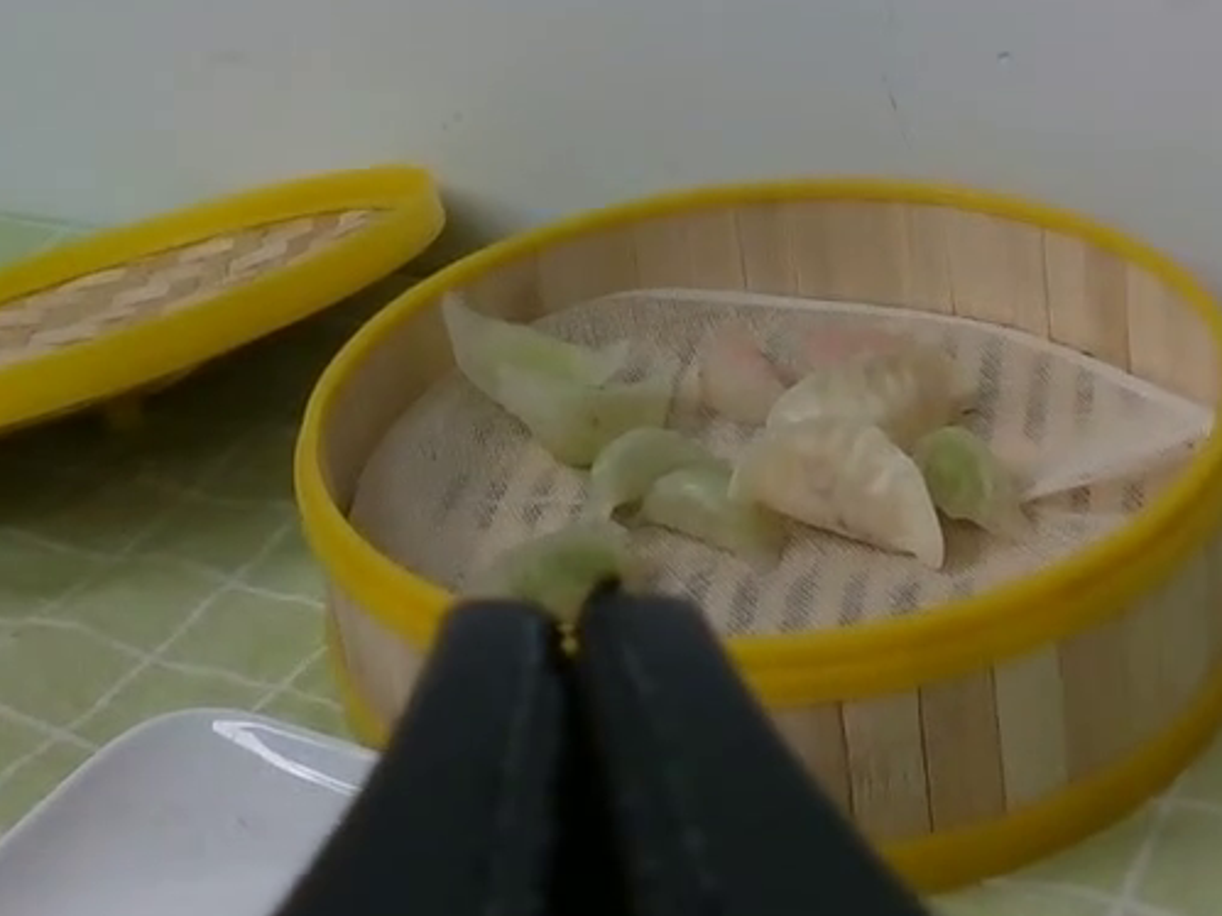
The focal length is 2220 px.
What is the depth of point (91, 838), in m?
0.57
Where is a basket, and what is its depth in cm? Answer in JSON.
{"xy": [997, 709], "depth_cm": 50.5}
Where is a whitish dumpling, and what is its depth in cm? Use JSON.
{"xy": [824, 471], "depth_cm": 59.9}
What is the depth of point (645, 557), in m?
0.60
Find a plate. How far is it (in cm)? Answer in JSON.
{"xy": [116, 900], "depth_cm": 55.9}
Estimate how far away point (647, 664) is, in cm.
10.5
